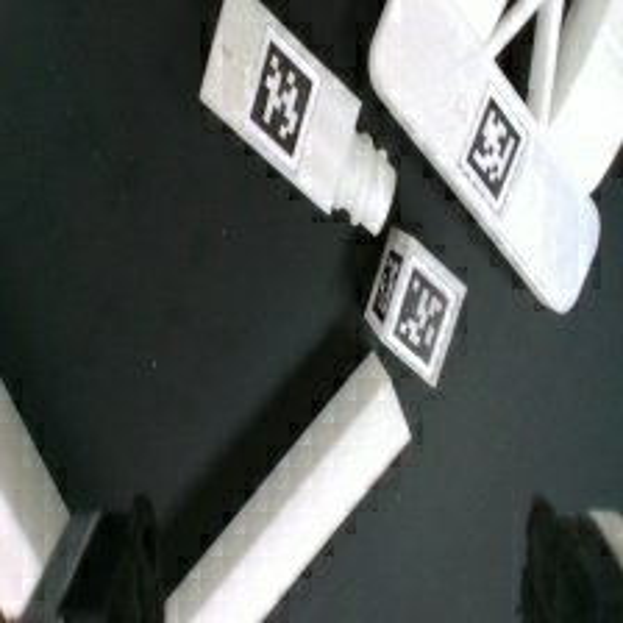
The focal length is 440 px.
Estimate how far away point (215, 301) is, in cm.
21.8
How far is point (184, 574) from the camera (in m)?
0.230
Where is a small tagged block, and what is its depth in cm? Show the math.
Pixel: (413, 307)
Opposite edges: (373, 293), (455, 320)
Apparent size = √((455 - 373)² + (320 - 293)²) = 86 px
Physical size ≈ 4.0 cm
Depth = focal length × physical size / apparent size = 440 × 4.0 / 86 = 20.5 cm
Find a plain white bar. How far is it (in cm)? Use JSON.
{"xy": [296, 510], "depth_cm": 20.4}
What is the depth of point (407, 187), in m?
0.225
